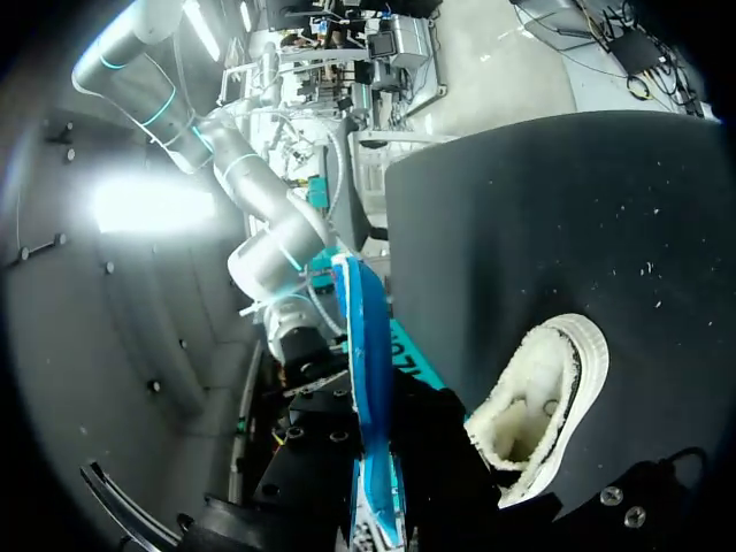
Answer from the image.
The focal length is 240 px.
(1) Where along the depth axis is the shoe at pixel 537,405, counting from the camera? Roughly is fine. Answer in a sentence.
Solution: The shoe at pixel 537,405 lies at roughly 0.18 m from the camera.
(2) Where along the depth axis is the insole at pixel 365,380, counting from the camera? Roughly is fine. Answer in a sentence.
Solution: The insole at pixel 365,380 lies at roughly 0.08 m from the camera.
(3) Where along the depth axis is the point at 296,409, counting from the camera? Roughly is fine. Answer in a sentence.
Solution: The point at 296,409 lies at roughly 0.08 m from the camera.
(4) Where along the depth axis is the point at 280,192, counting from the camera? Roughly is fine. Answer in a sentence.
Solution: The point at 280,192 lies at roughly 0.35 m from the camera.
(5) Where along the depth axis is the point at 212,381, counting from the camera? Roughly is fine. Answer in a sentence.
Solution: The point at 212,381 lies at roughly 3.02 m from the camera.
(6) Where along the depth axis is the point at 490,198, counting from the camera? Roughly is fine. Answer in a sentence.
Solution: The point at 490,198 lies at roughly 0.23 m from the camera.
